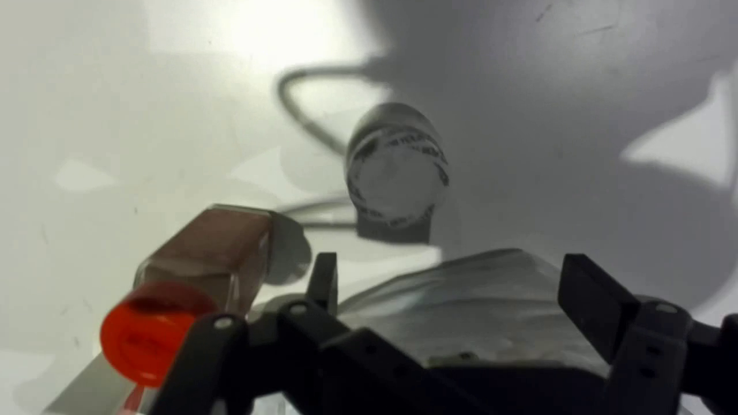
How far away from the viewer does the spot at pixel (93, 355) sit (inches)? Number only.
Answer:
11.8
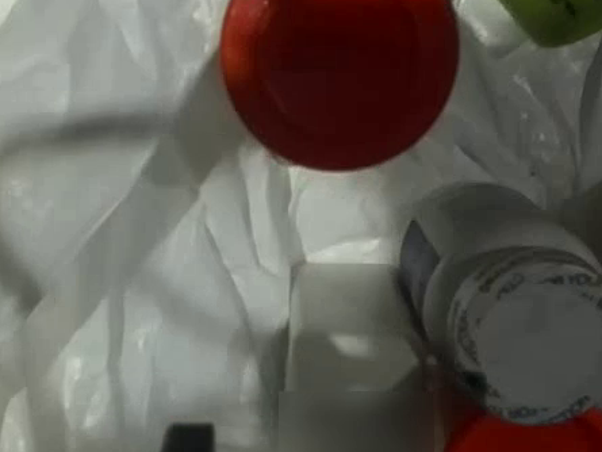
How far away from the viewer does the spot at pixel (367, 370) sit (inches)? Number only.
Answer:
9.3
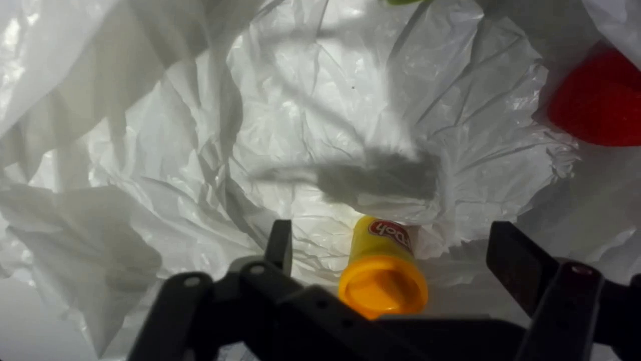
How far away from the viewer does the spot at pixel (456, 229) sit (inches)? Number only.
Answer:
9.5
